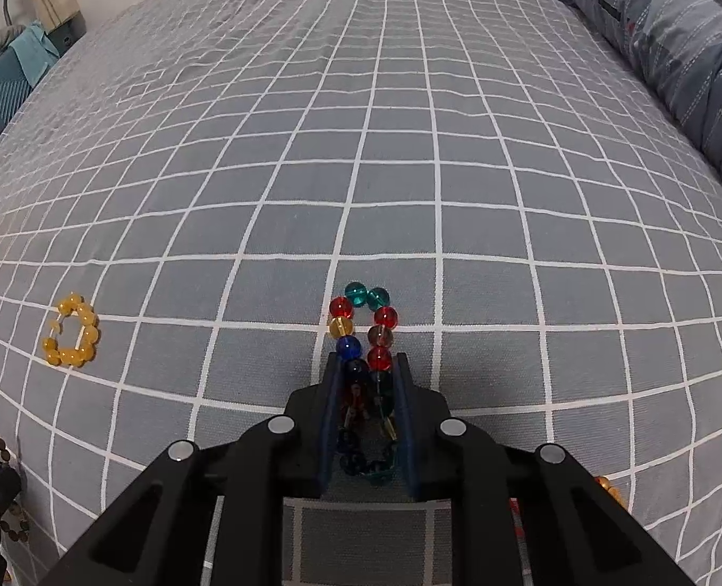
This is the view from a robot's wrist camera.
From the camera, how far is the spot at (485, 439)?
6.5 centimetres
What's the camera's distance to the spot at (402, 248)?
15.7 centimetres
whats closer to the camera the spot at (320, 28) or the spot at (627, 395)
the spot at (627, 395)
